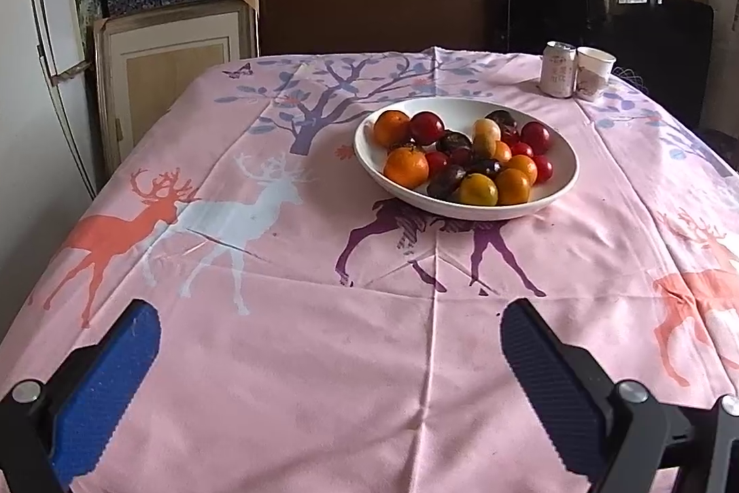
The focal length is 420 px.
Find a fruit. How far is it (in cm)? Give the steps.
Position in the image: (408, 168)
Endpoints: (387, 158), (428, 175)
Span in the image = sqrt((428 - 387)^2 + (175 - 158)^2) = 44 px
Real span ≈ 4.4 cm
Depth = focal length * real span / span in the image = 420 * 4.4 / 44 = 42.0 cm
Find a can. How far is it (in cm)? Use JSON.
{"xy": [559, 58], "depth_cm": 61.1}
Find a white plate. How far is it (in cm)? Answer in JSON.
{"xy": [457, 113], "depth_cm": 54.2}
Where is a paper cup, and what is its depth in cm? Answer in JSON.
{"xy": [593, 64], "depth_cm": 58.9}
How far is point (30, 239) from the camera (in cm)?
115.6
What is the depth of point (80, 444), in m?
0.062
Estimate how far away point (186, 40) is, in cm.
135.0
